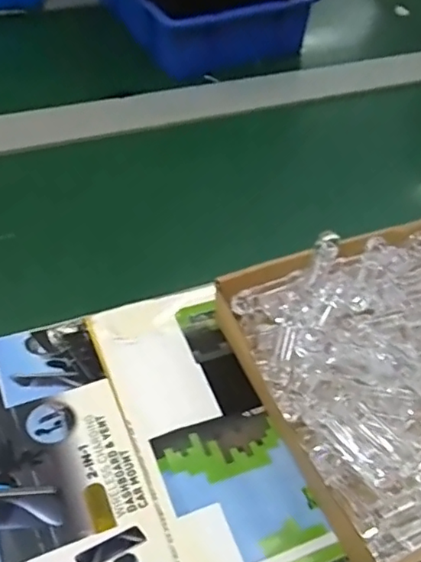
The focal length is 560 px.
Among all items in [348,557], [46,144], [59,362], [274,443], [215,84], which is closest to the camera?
[348,557]

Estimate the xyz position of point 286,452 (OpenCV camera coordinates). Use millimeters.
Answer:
(67, 152, 479)

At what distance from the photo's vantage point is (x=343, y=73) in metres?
0.924

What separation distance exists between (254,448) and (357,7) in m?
1.099

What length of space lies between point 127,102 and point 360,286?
1.582 ft

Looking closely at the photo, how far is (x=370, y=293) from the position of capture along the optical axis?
1.794 ft

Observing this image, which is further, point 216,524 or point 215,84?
point 215,84

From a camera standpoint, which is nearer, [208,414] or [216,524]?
[216,524]

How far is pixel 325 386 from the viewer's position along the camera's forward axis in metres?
0.488

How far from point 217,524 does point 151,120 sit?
0.587 meters

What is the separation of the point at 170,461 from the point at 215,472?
0.040 m

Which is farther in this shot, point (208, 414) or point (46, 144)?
point (46, 144)

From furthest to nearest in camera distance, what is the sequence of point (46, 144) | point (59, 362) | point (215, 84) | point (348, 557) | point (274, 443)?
point (215, 84) → point (46, 144) → point (59, 362) → point (274, 443) → point (348, 557)

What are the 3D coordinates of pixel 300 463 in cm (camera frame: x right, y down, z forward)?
(7.9, 16.0, 47.1)

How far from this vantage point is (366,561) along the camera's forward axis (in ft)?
1.353

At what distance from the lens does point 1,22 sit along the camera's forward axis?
3.451 feet

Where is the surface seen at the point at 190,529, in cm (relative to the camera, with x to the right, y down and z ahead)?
(-1.6, 19.8, 43.0)

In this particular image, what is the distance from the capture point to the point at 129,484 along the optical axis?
18.08 inches

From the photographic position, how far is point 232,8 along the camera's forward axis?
0.884 meters

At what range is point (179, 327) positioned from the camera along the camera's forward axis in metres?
0.571

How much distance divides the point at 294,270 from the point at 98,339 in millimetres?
205

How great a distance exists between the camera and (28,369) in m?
0.533

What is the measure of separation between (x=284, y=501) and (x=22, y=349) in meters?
0.283
